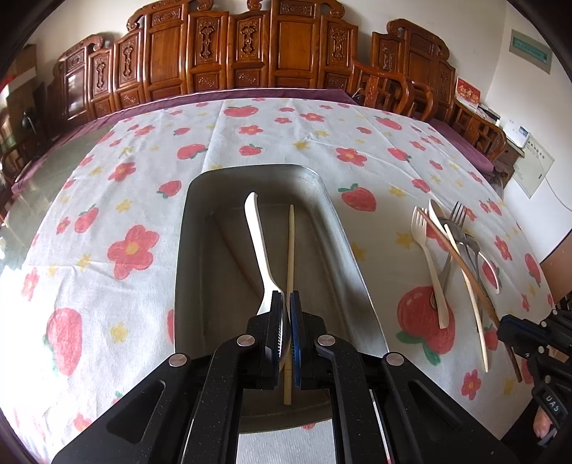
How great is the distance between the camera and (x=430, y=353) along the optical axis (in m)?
0.15

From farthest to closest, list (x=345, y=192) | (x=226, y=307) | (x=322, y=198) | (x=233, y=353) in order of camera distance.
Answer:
1. (x=345, y=192)
2. (x=322, y=198)
3. (x=226, y=307)
4. (x=233, y=353)

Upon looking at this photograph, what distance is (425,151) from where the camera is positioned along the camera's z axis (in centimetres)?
40.4

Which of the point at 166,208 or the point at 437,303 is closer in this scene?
the point at 437,303

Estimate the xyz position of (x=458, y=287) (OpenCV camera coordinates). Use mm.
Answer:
(207, 53, 198)

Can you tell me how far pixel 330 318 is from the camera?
175 mm

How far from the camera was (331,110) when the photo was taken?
0.47 meters

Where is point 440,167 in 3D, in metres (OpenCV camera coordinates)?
(0.333, -0.163, 0.368)

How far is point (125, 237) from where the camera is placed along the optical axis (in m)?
0.20

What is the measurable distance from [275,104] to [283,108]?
3.3cm

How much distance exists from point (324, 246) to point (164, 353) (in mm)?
175

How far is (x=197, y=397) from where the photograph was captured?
0.06 meters

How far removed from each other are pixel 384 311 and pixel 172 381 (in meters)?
0.18

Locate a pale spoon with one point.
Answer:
[258, 246]

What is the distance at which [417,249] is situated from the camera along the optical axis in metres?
0.23

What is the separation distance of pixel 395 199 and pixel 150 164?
37.8cm

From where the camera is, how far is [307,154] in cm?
32.3

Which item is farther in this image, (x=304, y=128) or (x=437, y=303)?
(x=304, y=128)
